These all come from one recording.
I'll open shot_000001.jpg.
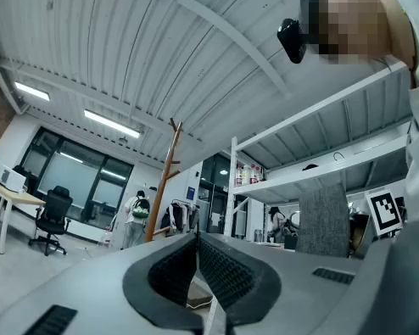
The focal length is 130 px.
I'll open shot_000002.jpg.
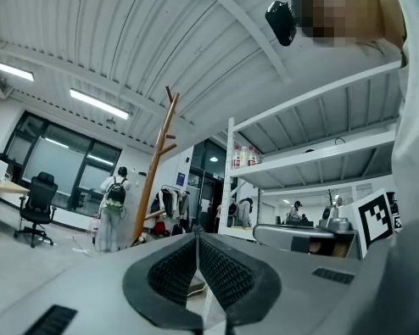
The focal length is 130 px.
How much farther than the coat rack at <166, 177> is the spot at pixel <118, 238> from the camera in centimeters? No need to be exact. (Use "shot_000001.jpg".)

Close to 176 centimetres.

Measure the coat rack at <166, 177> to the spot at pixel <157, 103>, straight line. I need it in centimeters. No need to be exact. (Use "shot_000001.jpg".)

~197 centimetres

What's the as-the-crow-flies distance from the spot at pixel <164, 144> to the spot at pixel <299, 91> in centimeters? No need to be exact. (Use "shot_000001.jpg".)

Looks like 298 centimetres.

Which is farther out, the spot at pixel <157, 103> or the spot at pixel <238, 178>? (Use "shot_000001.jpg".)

My answer is the spot at pixel <157, 103>.

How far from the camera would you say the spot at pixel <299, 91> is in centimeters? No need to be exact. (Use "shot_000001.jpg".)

Roughly 140 centimetres.

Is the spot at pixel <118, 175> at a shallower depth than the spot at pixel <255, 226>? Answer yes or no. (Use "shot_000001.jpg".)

Yes

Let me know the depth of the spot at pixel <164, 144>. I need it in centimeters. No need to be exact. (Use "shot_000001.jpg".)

320 centimetres from the camera.

